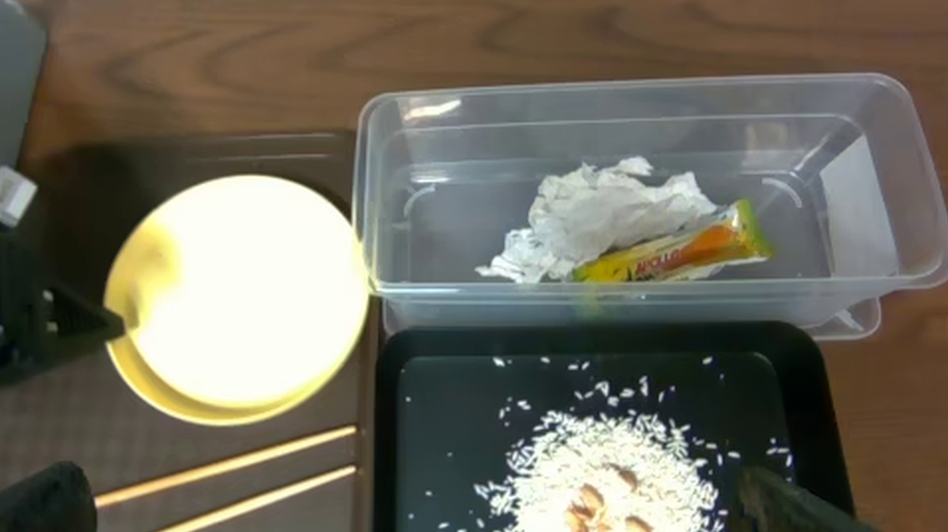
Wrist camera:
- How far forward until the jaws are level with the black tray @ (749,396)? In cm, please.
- Moving straight along its axis, the tool tip reaches the level of the black tray after 27.3 cm.
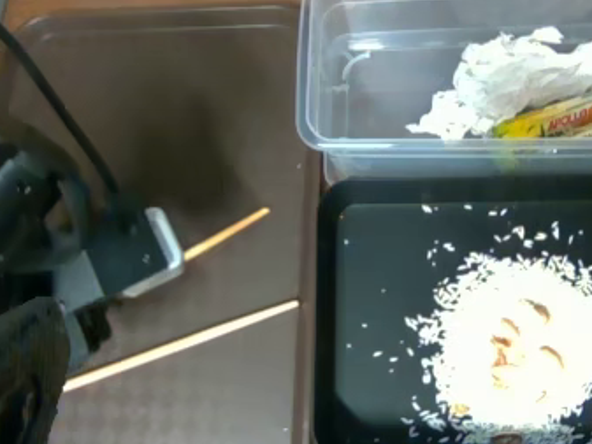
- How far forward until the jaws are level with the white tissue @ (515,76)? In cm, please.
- Moving straight along its axis, the tool tip reaches the level of the white tissue @ (515,76) after 34.9 cm.
